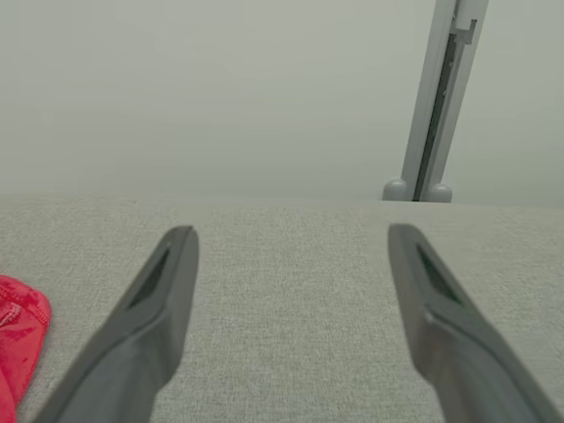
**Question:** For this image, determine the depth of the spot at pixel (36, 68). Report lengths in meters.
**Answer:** I'd say 0.709 m.

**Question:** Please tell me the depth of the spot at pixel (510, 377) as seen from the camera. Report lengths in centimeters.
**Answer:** Its depth is about 6.6 cm.

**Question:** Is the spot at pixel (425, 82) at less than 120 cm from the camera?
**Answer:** Yep

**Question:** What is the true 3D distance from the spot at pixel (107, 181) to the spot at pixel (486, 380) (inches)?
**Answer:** Close to 31.3 in.

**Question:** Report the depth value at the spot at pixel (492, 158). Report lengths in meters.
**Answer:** Close to 0.778 m.

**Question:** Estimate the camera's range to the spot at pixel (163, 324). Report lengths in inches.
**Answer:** About 3.1 in from the camera.

